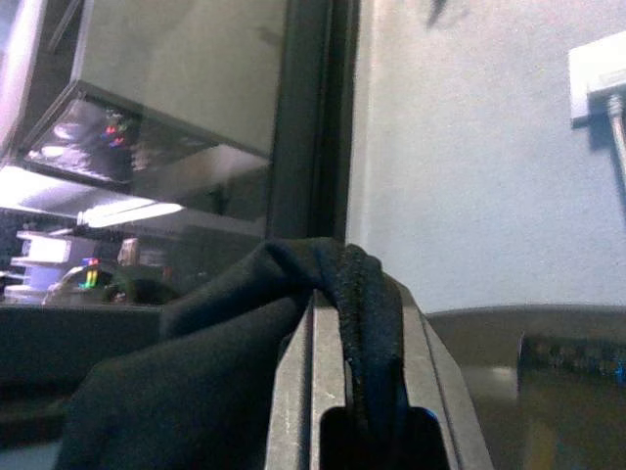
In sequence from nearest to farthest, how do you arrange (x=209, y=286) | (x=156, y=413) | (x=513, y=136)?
(x=156, y=413) → (x=209, y=286) → (x=513, y=136)

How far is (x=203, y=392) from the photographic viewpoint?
3.48 inches

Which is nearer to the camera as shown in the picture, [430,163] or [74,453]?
[74,453]

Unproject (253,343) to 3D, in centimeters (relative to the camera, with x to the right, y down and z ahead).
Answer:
(-1.4, 2.7, 9.5)

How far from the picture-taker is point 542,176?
1.410ft

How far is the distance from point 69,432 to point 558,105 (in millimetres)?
504

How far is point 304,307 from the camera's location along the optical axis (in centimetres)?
10.2

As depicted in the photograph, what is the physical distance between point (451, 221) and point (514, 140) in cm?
11.8

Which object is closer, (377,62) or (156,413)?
(156,413)

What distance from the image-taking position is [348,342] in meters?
0.074

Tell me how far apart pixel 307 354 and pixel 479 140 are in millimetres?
486

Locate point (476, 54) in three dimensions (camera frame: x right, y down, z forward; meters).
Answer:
(0.215, -0.231, 0.519)

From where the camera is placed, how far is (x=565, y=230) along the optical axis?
40.1cm

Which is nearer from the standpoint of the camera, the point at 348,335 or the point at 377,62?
the point at 348,335

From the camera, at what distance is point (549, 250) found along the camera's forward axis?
408mm

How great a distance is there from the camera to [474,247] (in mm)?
466

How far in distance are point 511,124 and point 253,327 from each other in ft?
1.535

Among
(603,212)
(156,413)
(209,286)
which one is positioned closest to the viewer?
(156,413)

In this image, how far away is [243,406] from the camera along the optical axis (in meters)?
0.090

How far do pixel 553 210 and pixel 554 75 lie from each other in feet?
0.506

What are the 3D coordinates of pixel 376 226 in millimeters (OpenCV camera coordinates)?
(93, -5, 588)

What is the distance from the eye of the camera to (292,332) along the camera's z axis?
0.099m
